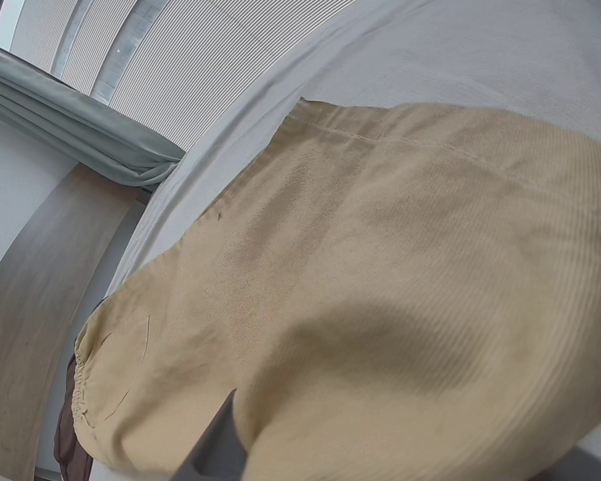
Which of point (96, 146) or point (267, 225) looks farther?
point (96, 146)

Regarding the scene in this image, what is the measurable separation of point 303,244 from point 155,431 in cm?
16.7

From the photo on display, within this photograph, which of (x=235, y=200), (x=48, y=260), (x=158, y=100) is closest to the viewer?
(x=235, y=200)

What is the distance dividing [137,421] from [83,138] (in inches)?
50.49

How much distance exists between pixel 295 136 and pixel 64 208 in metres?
1.16

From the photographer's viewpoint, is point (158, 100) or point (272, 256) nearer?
point (272, 256)

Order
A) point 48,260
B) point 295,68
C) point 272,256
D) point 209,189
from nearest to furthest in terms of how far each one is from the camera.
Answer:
point 272,256
point 209,189
point 295,68
point 48,260

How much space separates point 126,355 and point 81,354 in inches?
5.79

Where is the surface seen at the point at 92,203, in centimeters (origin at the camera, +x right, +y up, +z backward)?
(-98.4, 21.6, -81.5)

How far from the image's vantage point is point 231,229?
0.20 meters

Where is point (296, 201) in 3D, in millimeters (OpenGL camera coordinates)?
(-3, 29, -168)

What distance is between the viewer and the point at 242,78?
90.8 centimetres

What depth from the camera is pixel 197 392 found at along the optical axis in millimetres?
113

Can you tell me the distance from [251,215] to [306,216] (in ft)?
0.19

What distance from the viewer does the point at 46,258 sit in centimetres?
55.0

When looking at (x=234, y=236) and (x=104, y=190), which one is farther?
(x=104, y=190)

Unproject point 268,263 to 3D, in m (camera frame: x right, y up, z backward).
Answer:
(-0.021, -0.015, -0.148)

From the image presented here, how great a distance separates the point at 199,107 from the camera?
959mm

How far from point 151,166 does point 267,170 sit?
112.6 centimetres

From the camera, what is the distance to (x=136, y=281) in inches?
8.84

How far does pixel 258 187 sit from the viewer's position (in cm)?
21.5

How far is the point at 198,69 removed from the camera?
836 mm

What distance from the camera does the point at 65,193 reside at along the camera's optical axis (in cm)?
71.2
